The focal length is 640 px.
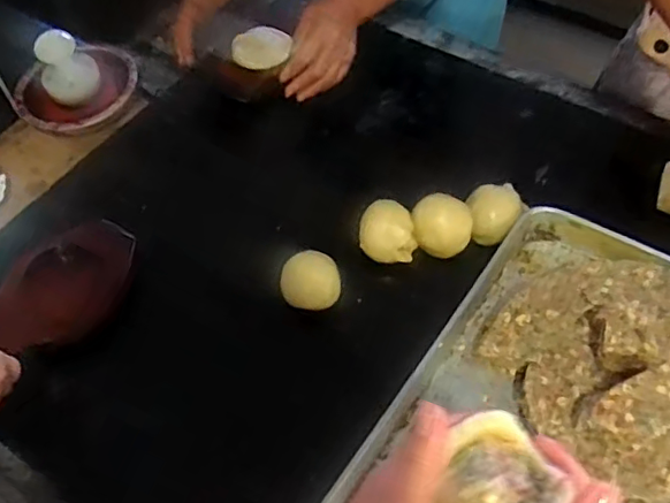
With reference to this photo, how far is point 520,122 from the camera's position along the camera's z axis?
956 millimetres

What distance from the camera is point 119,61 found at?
0.98 m

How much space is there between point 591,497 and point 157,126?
0.83 metres

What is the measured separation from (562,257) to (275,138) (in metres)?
0.43

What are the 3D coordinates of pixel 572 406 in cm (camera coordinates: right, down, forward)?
(24.0, 15.8, 65.6)

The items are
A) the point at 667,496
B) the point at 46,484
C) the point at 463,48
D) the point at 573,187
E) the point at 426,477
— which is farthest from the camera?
the point at 463,48

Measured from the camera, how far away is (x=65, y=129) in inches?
37.14

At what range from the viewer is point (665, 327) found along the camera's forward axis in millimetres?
690

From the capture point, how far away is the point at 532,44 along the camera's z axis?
2.42 m

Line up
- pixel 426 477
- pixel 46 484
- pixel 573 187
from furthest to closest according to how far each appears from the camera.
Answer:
pixel 573 187, pixel 46 484, pixel 426 477

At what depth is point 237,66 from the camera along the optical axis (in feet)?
3.35

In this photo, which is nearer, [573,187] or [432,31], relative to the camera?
[573,187]

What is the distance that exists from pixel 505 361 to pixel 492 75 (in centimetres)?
50.8

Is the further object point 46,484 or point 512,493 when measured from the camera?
point 46,484

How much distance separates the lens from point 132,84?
1.00m

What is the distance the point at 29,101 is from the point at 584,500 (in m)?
0.96

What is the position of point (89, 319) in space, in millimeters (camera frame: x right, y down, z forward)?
(-309, 86, 786)

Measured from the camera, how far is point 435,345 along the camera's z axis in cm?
70.2

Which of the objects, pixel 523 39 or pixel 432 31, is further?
pixel 523 39

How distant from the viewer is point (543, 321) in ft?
2.32

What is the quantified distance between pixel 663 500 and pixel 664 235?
39.4cm

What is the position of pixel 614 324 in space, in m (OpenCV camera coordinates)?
(0.279, 0.073, 0.653)

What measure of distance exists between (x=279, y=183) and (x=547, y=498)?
65.5cm
